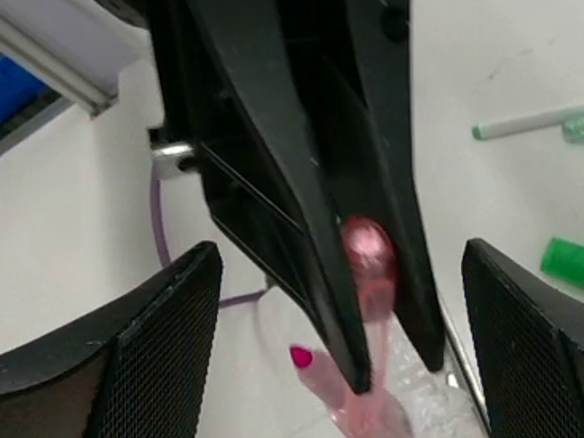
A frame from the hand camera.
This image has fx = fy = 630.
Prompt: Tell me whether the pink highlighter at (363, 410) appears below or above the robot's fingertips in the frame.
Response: The pink highlighter at (363, 410) appears below the robot's fingertips in the frame.

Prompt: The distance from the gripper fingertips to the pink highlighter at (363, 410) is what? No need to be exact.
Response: Something like 6 centimeters.

